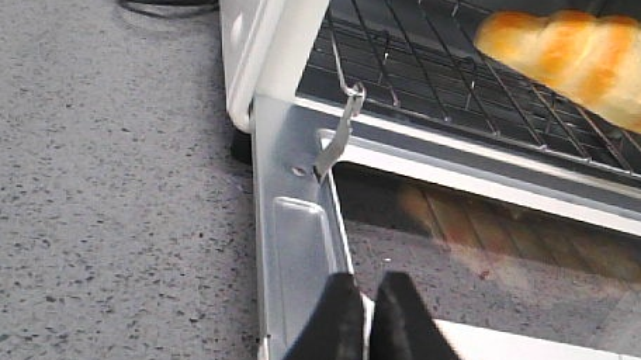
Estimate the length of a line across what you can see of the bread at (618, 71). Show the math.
Real size ≈ 5.1 cm
Edge pixels: (604, 117), (634, 21)
Size in the image = √((634 − 604)² + (117 − 21)²) = 101 px
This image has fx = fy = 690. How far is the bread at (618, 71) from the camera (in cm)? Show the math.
Depth = focal length × real size ÷ size in the image = 690 × 5.1 ÷ 101 = 34.8 cm
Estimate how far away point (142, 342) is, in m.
0.216
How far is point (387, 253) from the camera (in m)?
0.308
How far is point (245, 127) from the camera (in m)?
0.301
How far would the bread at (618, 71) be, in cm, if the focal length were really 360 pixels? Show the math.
Depth = focal length × real size ÷ size in the image = 360 × 5.1 ÷ 101 = 18.2 cm
